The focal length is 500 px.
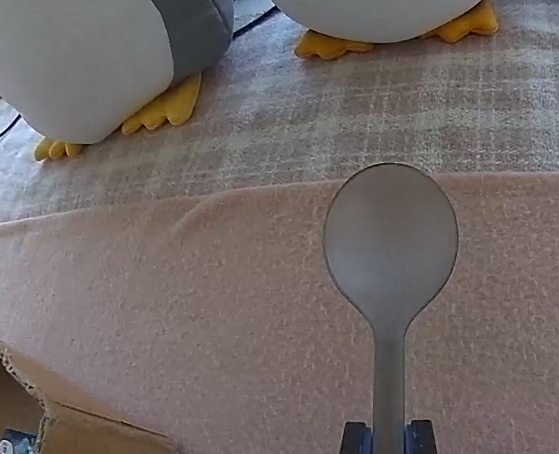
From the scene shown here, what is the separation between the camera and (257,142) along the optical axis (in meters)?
0.246

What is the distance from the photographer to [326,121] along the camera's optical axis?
0.232m

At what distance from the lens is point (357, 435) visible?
101 mm

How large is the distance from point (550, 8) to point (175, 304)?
230 mm

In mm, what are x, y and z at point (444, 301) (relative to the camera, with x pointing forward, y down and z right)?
(161, 25, 55)

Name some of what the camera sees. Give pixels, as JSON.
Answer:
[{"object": "grey metal spoon", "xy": [390, 238]}]

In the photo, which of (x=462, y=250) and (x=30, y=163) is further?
(x=30, y=163)

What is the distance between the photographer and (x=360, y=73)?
0.790 ft

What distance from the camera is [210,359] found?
192mm

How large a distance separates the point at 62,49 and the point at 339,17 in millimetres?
153

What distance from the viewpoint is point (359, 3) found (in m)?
0.217

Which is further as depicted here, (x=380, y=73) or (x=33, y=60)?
(x=33, y=60)

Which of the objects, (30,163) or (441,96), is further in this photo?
(30,163)

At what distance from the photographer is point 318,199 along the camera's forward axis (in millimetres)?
205

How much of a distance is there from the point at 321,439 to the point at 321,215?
8.7cm

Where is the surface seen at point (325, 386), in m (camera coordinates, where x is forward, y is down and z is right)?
(0.165, 0.054, 0.015)

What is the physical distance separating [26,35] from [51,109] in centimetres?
5.5

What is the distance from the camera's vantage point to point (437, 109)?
8.15 inches
